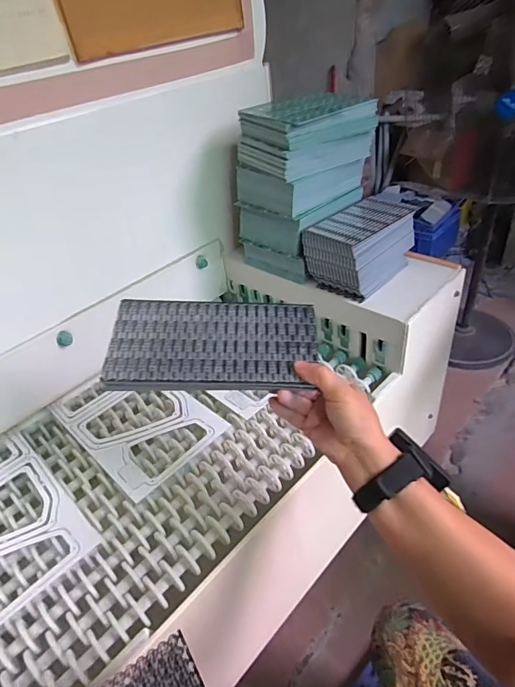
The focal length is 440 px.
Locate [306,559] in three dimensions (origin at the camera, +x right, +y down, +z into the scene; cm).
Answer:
(8.9, 39.6, 79.9)

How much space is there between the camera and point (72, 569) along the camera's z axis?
516 millimetres

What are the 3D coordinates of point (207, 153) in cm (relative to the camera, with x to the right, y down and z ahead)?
(-8.6, -32.8, 75.8)

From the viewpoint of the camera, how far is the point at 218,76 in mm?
701

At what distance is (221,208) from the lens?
85.0cm

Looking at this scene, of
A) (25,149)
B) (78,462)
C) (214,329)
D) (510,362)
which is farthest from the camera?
(510,362)

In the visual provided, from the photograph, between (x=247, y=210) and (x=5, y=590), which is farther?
(x=247, y=210)

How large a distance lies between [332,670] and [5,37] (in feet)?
5.033

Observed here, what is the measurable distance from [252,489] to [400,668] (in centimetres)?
35.0

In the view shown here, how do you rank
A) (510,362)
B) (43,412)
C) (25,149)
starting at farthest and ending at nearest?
1. (510,362)
2. (43,412)
3. (25,149)

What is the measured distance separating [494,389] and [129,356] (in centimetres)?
182.4

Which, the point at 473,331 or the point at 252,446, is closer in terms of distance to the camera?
the point at 252,446

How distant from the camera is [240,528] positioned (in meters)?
0.546

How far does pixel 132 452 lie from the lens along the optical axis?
654 mm

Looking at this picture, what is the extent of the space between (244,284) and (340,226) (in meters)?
0.258

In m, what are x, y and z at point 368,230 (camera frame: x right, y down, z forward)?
(0.171, -0.175, 0.674)

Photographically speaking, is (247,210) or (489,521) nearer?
(247,210)

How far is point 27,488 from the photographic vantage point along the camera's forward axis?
62.6 centimetres

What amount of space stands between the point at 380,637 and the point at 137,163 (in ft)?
2.799

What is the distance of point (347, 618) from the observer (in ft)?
4.164

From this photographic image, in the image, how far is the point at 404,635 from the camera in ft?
2.192

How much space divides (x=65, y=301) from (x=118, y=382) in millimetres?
358

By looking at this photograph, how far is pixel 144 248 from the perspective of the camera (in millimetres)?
756
